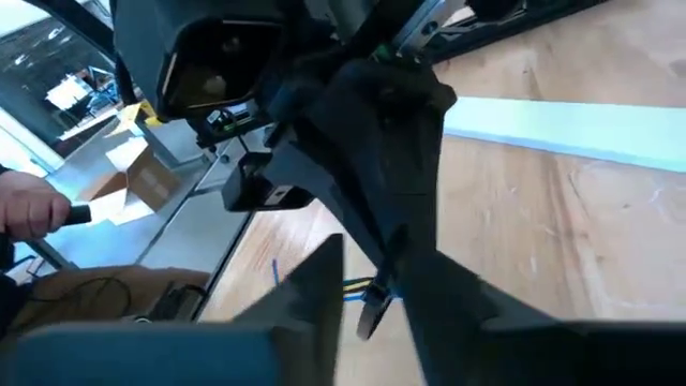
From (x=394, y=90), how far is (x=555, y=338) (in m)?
0.10

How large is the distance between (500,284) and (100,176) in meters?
2.88

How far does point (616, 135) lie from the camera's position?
0.805ft

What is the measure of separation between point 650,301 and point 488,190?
0.12m

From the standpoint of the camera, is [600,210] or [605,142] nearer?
[600,210]

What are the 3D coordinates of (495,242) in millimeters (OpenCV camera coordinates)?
(105, 33, 235)

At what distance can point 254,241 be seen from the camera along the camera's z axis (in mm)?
380

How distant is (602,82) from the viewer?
11.68 inches

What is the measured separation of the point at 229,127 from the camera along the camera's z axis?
2.212 ft

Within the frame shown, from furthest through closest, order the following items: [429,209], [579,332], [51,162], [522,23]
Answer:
[51,162]
[522,23]
[429,209]
[579,332]

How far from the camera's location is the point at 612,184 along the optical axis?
0.733 feet

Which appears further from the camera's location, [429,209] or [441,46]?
[441,46]

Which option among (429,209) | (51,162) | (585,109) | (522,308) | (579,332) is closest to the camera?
(579,332)

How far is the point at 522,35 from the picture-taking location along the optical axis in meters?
0.42

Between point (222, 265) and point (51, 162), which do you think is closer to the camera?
point (222, 265)

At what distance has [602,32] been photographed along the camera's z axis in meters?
0.35

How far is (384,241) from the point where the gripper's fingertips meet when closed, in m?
0.02

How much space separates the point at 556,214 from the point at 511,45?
0.922 ft

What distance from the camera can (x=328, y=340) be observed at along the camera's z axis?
2.87 inches

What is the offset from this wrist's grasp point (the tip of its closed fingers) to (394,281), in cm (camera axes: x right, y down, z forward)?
(0.9, 1.3, 1.6)

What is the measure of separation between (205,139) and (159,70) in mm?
612

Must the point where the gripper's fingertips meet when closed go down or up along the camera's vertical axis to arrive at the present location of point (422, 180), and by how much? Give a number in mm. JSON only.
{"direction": "up", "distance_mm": 24}

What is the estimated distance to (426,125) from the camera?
0.14 meters

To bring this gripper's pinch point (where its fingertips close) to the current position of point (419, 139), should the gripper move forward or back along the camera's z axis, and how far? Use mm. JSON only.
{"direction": "forward", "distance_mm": 28}

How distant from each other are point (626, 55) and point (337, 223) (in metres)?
0.30

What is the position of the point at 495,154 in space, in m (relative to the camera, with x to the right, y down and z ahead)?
(0.133, -0.033, 0.297)

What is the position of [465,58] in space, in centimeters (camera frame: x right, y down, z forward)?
(16.3, -17.7, 45.3)
